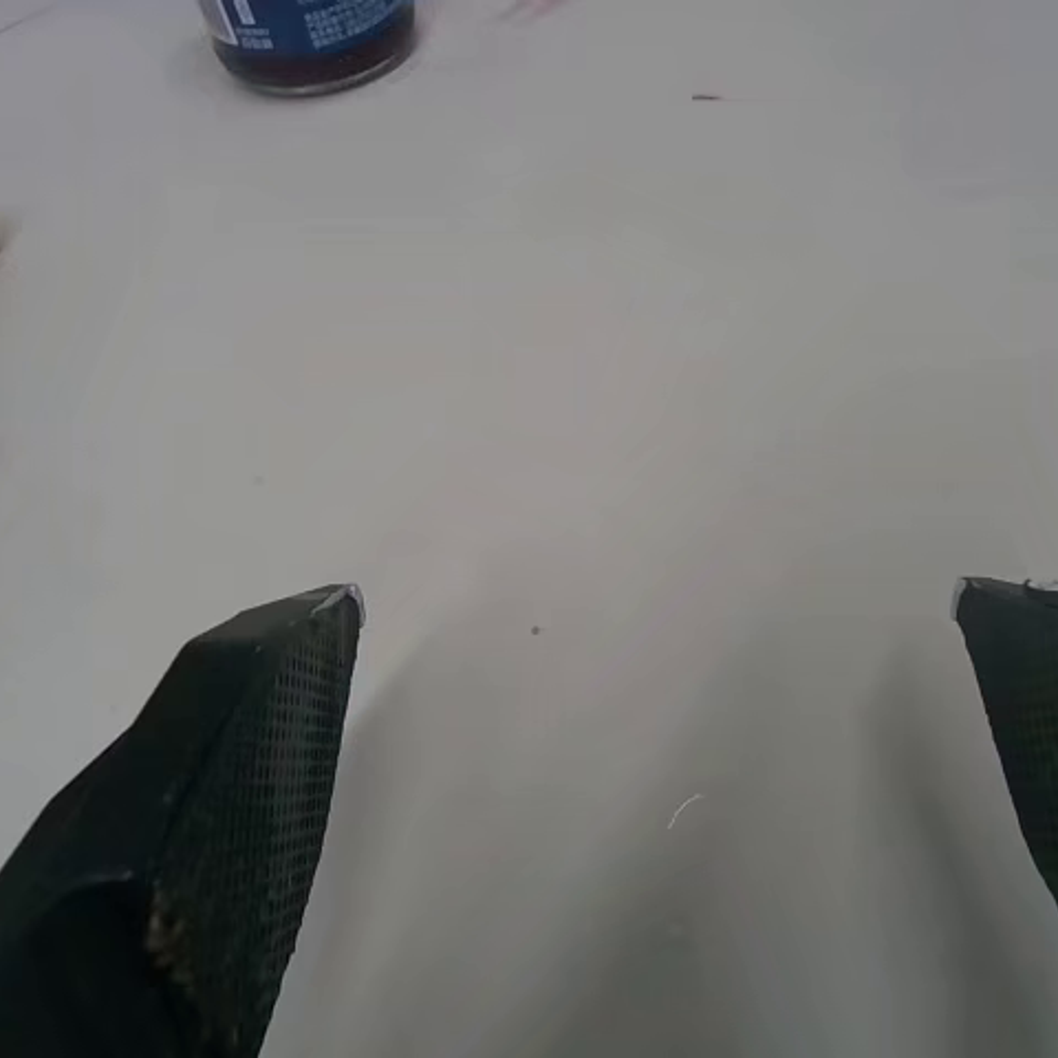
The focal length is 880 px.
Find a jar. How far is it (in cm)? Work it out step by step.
Pixel: (285, 45)
Edge pixels: (214, 47), (411, 47)
Apparent span = 411 − 214 = 197 px
Real span ≈ 5.1 cm
Distance from the camera = focal length × real span ÷ apparent span = 880 × 5.1 ÷ 197 = 22.8 cm
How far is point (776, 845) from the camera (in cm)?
11.5
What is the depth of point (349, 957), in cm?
11.0
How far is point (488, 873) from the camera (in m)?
0.116
